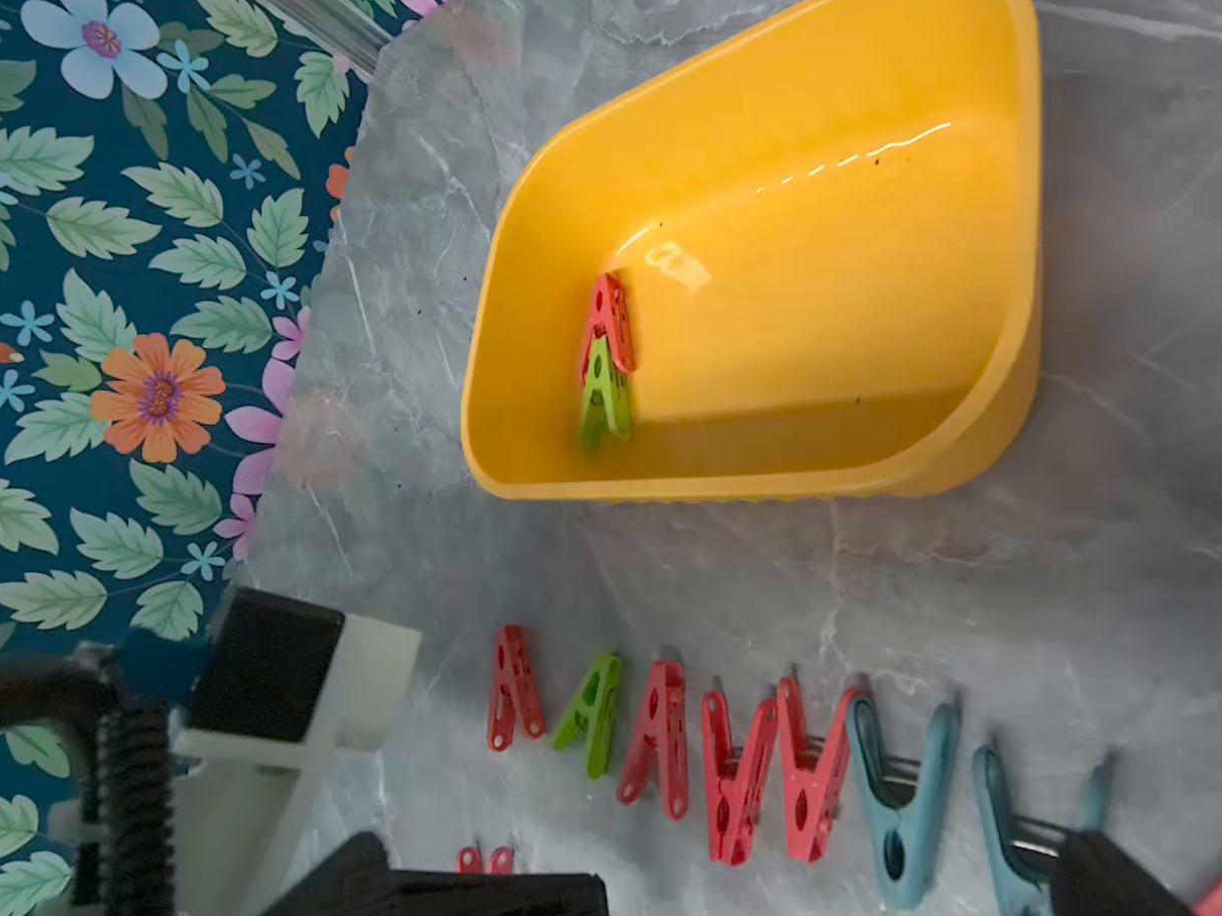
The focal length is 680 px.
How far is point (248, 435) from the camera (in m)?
0.657
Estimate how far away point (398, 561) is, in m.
0.441
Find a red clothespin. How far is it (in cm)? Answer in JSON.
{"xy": [659, 743], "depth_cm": 27.3}
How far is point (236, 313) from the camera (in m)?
0.642
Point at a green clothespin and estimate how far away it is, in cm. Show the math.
Position in the image: (605, 390)
Opposite edges: (595, 339), (607, 430)
Span in pixels = √((607 - 595)² + (430 - 339)²) = 92 px
Real span ≈ 4.3 cm
Depth = focal length · real span / span in pixels = 680 · 4.3 / 92 = 31.8 cm
